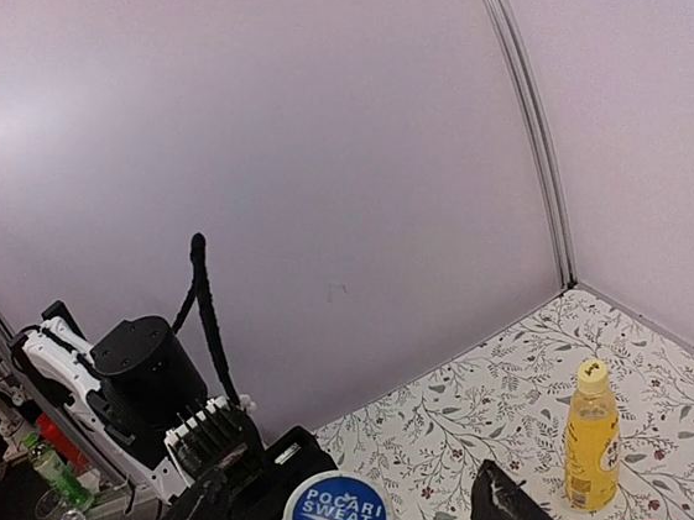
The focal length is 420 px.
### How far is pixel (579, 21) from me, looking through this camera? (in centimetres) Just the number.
48.1

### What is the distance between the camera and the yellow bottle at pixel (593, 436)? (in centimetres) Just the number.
33.3

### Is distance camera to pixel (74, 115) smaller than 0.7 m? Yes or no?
yes

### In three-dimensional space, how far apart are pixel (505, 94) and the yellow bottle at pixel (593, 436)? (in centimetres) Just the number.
57.9

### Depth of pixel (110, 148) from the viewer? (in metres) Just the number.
0.553

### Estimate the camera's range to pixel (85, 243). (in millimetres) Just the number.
583

